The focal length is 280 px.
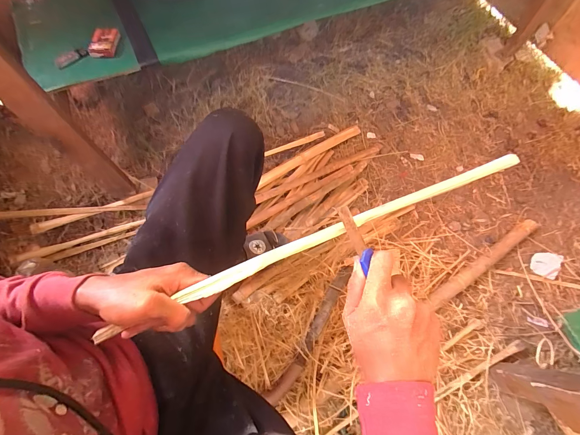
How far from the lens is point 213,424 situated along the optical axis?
37.4 cm

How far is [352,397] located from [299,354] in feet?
0.48

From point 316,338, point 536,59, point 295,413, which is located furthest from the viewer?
point 536,59

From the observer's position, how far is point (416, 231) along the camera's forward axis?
851mm

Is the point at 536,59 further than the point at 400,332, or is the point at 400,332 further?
the point at 536,59

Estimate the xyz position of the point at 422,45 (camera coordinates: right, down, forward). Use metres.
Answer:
(0.537, -0.698, 1.151)

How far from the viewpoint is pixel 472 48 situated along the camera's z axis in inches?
44.53

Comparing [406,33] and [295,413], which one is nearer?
[295,413]

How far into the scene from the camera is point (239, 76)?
978 mm

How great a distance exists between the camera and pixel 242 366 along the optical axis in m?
0.69

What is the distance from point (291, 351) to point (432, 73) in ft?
3.63

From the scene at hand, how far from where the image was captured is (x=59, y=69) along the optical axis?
62.9cm

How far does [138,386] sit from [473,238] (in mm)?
899

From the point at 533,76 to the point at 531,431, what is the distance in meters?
1.22

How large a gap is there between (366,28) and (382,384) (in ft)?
4.33

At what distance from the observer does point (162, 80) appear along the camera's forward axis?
88.6cm

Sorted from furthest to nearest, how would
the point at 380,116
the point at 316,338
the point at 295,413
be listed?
the point at 380,116 → the point at 316,338 → the point at 295,413

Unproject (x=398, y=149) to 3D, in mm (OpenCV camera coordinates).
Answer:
(377, -236, 988)

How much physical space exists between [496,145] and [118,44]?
3.852ft

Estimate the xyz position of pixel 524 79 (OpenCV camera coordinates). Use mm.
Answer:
(923, -544, 1117)

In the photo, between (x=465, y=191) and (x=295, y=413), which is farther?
(x=465, y=191)

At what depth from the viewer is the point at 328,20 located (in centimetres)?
110.8

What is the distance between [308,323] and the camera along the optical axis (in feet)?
2.35
